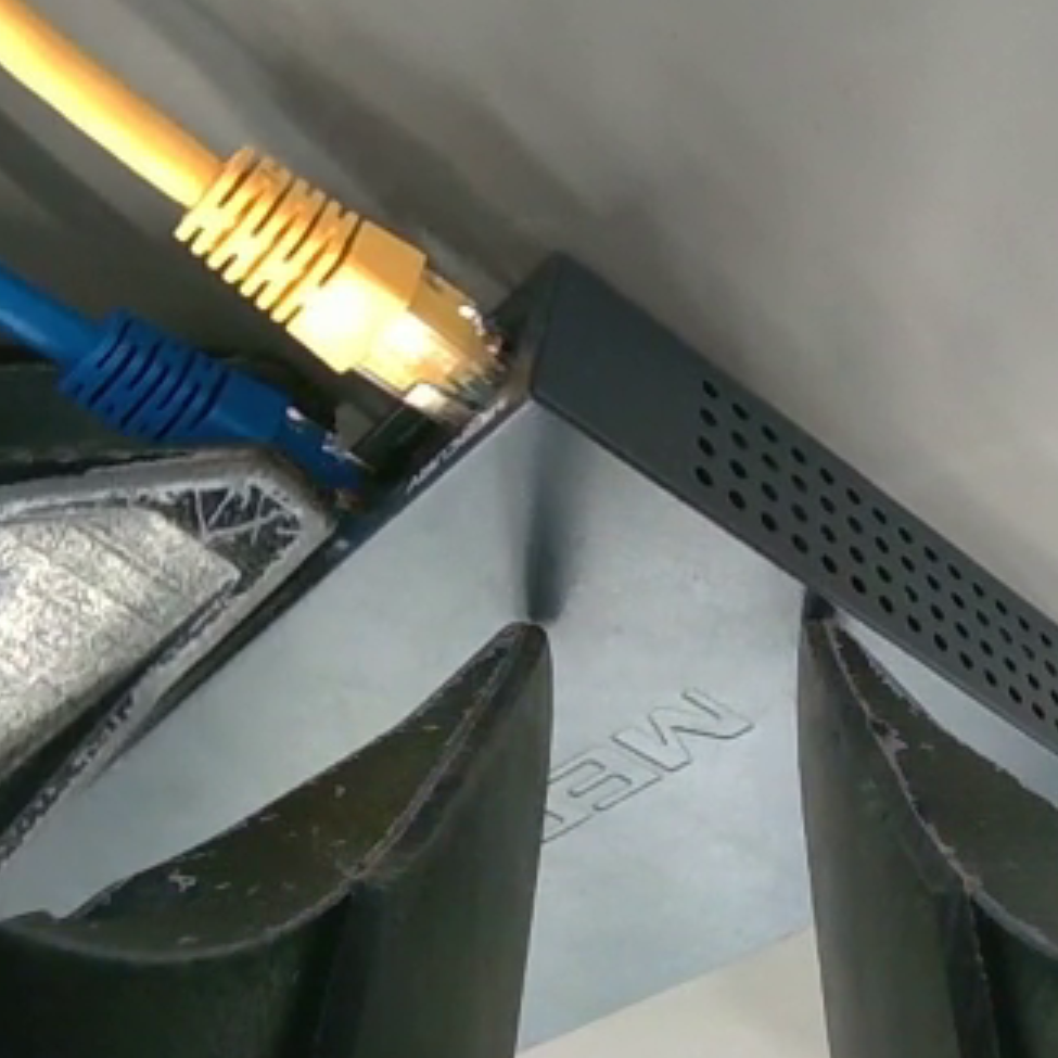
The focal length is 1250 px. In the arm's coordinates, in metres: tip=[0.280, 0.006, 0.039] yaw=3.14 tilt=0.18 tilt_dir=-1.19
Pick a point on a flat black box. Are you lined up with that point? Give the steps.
Flat black box: pixel (867, 542)
Spot straight below the gripper: (665, 600)
Offset right in the picture ≈ 0.025 m
Offset up in the picture ≈ -0.001 m
Picture right, in the arm's axes = (cos(yaw), sin(yaw)) = (cos(3.14), sin(3.14)) = (-1.000, 0.002)
Picture up, in the arm's axes = (-sin(yaw), cos(yaw)) = (-0.002, -1.000)
Move = offset right * picture right + offset up * picture up = 0.025 * (-1.000, 0.002) + (-0.001) * (-0.002, -1.000) = (-0.025, 0.001) m
Target = tip + move = (0.280, 0.006) + (-0.025, 0.001) = (0.255, 0.007) m
Distance to move = sqrt((-0.025)^2 + 0.001^2) = 0.025 m
Lined up (within 0.02 m)? 0.025 >= 0.02, so no
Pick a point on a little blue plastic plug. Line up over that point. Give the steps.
Little blue plastic plug: pixel (154, 372)
Spot straight below the gripper: (665, 600)
Offset right in the picture ≈ -0.062 m
Offset up in the picture ≈ 0.024 m
Picture right, in the arm's axes = (cos(yaw), sin(yaw)) = (cos(3.14), sin(3.14)) = (-1.000, 0.002)
Picture up, in the arm's axes = (-sin(yaw), cos(yaw)) = (-0.002, -1.000)
Move = offset right * picture right + offset up * picture up = -0.062 * (-1.000, 0.002) + 0.024 * (-0.002, -1.000) = (0.062, -0.024) m
Target = tip + move = (0.280, 0.006) + (0.062, -0.024) = (0.342, -0.018) m
Distance to move = sqrt(0.062^2 + (-0.024)^2) = 0.066 m
Already lined up (within 0.02 m)? 0.066 >= 0.02, so no
